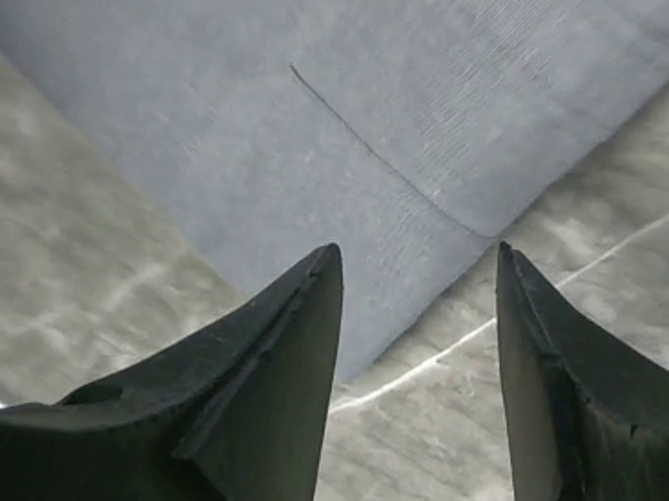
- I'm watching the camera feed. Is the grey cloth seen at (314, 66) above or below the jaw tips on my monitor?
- Above
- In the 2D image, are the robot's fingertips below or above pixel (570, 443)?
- Above
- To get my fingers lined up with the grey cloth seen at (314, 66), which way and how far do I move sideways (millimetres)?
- 29 mm to the left
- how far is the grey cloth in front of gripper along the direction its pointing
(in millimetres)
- Roughly 63 mm
